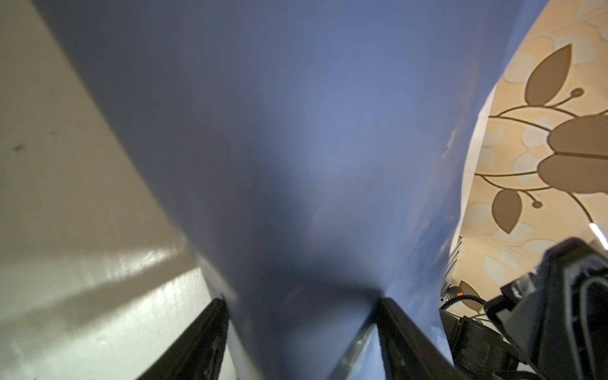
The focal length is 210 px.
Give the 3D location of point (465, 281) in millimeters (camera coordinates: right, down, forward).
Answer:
(510, 269, 661)

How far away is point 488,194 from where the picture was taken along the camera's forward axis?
1.887ft

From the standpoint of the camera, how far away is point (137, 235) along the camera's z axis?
0.294 feet

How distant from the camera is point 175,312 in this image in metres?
0.108

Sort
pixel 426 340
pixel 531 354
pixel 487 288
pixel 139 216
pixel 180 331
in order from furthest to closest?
pixel 487 288
pixel 531 354
pixel 180 331
pixel 139 216
pixel 426 340

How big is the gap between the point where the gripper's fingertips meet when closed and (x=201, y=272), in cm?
5.3

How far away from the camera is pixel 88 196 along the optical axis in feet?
0.252

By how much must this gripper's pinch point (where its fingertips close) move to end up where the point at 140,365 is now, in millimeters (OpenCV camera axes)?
(-78, 29, 8)

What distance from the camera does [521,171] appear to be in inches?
20.49

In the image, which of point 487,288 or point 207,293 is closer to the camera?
point 207,293

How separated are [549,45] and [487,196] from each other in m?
0.332

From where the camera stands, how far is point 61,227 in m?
0.074

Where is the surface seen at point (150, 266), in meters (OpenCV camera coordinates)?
(-0.069, 0.032, 0.095)

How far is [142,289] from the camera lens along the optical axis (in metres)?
0.095

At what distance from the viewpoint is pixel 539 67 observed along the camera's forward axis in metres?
0.465

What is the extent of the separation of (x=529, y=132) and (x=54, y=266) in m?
0.765

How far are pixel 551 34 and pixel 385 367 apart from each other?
0.713m

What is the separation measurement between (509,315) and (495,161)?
1.821 ft

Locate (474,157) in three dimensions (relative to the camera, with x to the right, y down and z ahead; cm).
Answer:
(40.1, -7.0, 49.4)

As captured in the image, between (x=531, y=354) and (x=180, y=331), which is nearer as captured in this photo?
(x=180, y=331)

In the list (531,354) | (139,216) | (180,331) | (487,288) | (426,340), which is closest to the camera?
(426,340)

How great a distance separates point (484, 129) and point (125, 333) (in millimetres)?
683

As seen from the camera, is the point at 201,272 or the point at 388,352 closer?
the point at 388,352

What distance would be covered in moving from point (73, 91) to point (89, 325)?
3.30 inches

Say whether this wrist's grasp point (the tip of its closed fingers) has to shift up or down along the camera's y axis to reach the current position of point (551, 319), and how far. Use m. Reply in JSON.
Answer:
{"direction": "down", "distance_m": 0.022}

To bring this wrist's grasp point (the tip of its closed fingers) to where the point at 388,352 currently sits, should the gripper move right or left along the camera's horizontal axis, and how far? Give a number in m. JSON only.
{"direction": "right", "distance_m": 0.033}

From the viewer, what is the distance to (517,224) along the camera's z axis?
546mm
